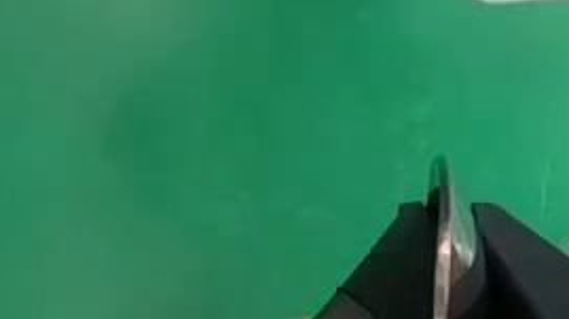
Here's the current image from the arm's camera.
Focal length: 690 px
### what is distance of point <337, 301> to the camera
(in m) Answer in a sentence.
The range from the camera to point <337, 301> is 0.073 m.

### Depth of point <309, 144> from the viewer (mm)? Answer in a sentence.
Relative to the camera, point <309, 144> sits at a depth of 313 mm.

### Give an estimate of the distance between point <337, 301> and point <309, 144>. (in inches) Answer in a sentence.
The 3D distance between point <337, 301> and point <309, 144> comes to 9.5 in.

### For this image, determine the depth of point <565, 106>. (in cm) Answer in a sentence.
Looking through the camera, point <565, 106> is about 32.4 cm away.

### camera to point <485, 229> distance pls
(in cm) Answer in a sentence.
In this image, the depth of point <485, 229> is roughly 9.2 cm.

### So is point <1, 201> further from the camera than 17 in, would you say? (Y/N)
N

